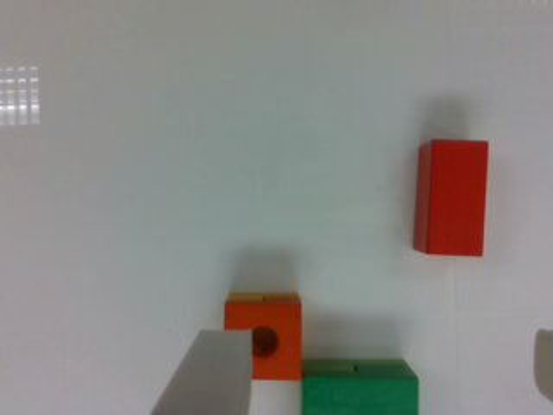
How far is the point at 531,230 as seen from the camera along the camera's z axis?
298 millimetres

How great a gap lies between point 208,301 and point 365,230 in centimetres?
9.7

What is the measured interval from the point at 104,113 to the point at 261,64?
9.2cm

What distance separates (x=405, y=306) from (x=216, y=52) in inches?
6.98

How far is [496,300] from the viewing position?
0.975ft

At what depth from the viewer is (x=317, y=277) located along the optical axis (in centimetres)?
29.7

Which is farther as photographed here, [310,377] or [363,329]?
[363,329]

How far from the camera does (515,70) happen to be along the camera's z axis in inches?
11.79

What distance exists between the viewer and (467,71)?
0.30 meters

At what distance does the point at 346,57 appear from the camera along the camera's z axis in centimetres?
29.9

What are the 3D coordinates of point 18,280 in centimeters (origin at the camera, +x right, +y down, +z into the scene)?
(-14.4, 4.1, 29.7)

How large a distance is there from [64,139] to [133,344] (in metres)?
0.12

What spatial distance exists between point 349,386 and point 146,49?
21.1 cm

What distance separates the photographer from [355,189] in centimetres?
29.7

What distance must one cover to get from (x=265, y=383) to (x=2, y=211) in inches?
6.86

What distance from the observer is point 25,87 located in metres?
0.30

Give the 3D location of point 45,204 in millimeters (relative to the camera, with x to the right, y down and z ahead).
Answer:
(-129, -1, 297)

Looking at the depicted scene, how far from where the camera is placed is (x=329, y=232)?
297 mm

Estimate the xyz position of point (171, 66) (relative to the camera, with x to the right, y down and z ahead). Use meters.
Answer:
(-0.060, -0.079, 0.299)

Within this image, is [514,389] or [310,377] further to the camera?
[514,389]
